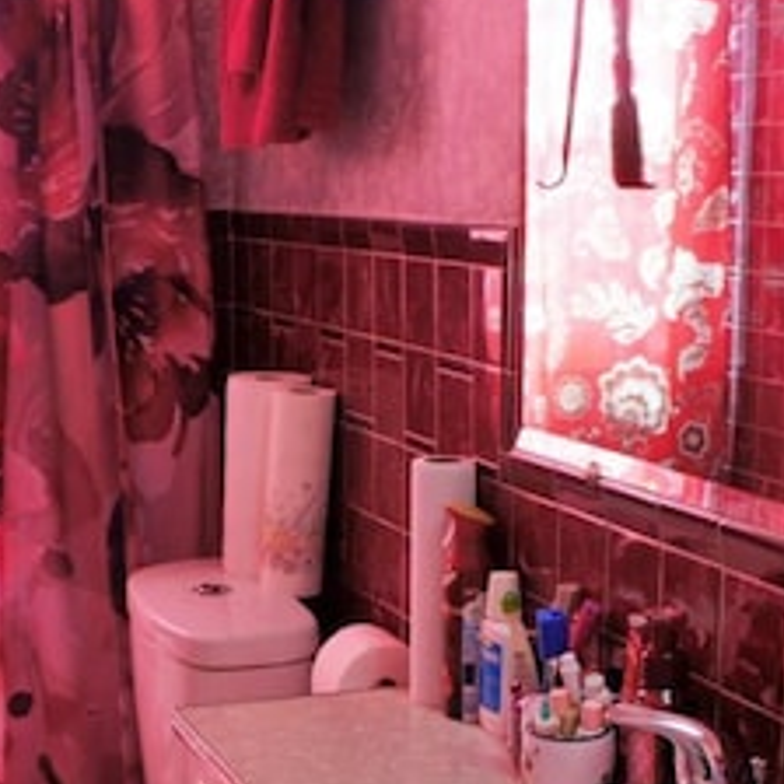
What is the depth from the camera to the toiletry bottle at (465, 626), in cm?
230.9
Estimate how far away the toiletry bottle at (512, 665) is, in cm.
212.3
